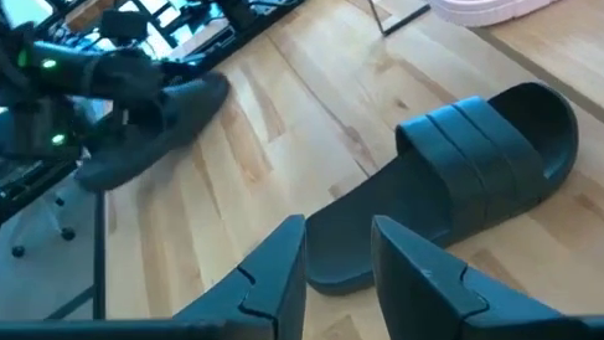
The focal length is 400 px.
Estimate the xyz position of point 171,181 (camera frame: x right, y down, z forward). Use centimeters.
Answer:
(-19.2, 1.7, 60.5)

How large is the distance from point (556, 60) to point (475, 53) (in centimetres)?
25.0

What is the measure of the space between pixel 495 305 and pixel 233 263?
0.418 meters

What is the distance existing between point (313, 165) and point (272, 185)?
0.187 feet

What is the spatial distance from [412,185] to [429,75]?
0.186m

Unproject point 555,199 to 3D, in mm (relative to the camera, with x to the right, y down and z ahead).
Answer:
(213, 25, 336)

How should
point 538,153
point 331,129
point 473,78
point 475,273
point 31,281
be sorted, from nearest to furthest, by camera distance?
point 475,273, point 538,153, point 473,78, point 331,129, point 31,281

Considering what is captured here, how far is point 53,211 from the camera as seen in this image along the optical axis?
2.487 m

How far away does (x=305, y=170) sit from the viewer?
0.490 m

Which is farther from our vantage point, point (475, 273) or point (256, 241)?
point (256, 241)

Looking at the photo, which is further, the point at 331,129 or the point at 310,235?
the point at 331,129

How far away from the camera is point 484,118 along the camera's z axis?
0.341 meters

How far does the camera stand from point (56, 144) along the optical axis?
0.480 m

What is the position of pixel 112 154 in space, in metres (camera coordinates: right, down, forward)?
(-0.258, -0.021, 0.555)

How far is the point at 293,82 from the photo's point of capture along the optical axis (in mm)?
608

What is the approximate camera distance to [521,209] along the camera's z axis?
1.079ft

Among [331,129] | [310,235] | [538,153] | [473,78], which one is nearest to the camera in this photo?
[538,153]

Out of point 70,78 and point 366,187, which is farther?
point 70,78

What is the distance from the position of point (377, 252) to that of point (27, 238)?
2933mm

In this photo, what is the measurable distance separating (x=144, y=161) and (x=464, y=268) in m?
0.579

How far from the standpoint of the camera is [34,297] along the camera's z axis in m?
2.109

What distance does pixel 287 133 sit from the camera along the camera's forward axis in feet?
1.791

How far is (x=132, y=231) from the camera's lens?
579 mm
